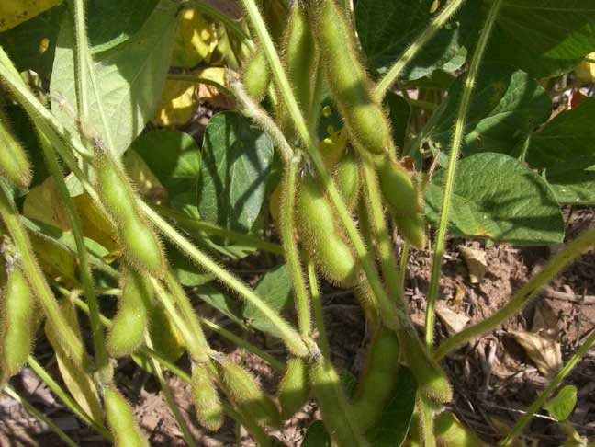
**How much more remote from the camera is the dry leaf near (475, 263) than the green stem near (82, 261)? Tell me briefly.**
Just about 15.8 cm.

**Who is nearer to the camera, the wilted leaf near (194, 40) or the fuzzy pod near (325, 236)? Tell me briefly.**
Going with the fuzzy pod.

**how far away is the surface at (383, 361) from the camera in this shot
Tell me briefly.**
Roughly 37.0 cm.

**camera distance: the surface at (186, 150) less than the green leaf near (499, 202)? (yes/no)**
No

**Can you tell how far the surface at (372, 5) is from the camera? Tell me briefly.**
Roughly 42.4 cm from the viewpoint.

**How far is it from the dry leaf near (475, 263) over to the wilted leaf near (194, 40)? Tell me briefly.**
Around 18.7 cm, point to point.

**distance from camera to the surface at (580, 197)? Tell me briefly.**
Looks like 42.8 cm.

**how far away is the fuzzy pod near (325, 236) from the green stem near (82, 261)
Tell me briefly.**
Close to 10.0 cm.

